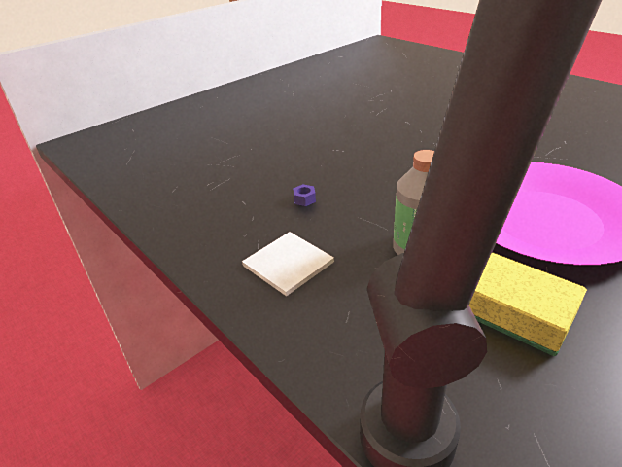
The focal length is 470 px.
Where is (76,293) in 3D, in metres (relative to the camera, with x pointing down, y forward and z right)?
(0.228, 1.781, -0.894)

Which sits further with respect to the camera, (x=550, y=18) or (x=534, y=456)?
(x=534, y=456)

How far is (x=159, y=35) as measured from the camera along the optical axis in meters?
1.010

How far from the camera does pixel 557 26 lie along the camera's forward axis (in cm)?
18.6

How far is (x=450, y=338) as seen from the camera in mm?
279

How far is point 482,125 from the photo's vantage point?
8.45 inches

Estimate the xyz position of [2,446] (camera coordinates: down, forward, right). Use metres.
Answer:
(0.588, 1.296, -0.855)

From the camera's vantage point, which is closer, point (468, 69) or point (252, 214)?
point (468, 69)

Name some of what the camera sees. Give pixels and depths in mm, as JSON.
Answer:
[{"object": "sponge", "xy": [526, 304], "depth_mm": 470}, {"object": "nut", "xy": [304, 195], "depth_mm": 699}, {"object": "tile", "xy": [288, 263], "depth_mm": 591}, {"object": "plate", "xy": [566, 217], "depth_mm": 641}]

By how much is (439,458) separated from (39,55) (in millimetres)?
945

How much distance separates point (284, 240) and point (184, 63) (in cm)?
65.0

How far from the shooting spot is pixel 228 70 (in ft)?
3.803

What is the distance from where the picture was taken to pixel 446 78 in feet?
3.650

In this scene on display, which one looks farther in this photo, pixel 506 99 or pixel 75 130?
pixel 75 130

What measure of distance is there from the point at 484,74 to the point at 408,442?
0.929 feet

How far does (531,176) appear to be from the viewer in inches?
28.02

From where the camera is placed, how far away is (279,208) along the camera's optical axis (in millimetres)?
704

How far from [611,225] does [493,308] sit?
0.863 feet
